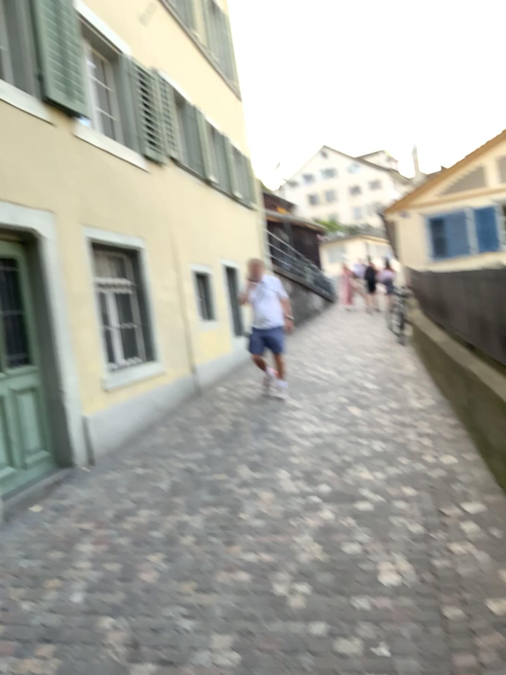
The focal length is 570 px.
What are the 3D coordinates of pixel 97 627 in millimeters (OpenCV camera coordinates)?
(-719, 1341, 2604)

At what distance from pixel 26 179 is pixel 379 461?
3.78m

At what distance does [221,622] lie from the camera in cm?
252

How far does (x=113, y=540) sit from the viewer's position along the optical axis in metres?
3.53

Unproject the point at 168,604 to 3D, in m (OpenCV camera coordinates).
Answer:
(-0.41, 1.29, 2.72)

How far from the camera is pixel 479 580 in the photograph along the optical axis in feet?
8.53

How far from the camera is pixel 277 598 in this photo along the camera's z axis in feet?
8.74

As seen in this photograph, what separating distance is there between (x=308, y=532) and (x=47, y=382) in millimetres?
2729

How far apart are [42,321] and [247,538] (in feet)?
8.85

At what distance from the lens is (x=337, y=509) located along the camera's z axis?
361 centimetres

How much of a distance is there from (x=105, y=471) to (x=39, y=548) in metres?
1.40

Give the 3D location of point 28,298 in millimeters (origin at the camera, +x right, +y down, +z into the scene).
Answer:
(-1898, -317, 4781)

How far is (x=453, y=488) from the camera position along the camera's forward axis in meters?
3.64

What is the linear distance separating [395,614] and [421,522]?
35.2 inches

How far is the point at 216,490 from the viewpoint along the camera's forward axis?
421cm

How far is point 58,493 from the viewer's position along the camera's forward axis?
445cm

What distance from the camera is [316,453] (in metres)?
4.77
